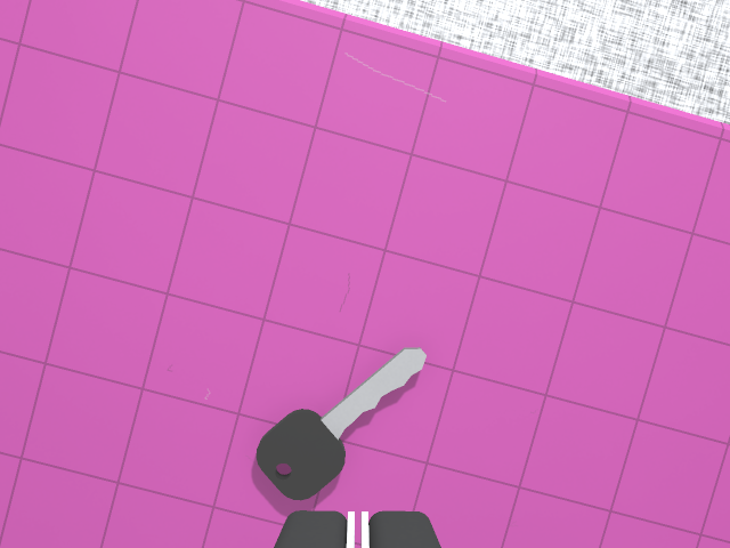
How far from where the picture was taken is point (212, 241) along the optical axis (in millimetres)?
155

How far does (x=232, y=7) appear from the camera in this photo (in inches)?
6.01

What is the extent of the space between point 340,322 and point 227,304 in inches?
1.08

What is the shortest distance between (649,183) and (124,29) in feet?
0.426

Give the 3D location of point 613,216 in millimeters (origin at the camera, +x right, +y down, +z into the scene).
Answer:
(60, -14, 158)

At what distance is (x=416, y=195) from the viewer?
156mm

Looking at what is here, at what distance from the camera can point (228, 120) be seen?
0.505ft

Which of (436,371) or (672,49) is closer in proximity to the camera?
(436,371)

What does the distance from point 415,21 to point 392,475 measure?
2.461 feet

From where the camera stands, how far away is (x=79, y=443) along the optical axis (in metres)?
0.157

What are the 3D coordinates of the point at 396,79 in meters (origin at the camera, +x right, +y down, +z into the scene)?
(0.007, -0.046, 0.155)

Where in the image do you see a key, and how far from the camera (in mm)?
(321,435), 155 mm

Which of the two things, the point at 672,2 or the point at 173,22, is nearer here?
the point at 173,22

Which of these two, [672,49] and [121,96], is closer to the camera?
[121,96]

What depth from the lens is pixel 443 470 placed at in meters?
0.160

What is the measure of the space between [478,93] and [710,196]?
0.062 meters

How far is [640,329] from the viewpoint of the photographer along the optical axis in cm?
15.9

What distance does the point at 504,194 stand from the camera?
157 mm
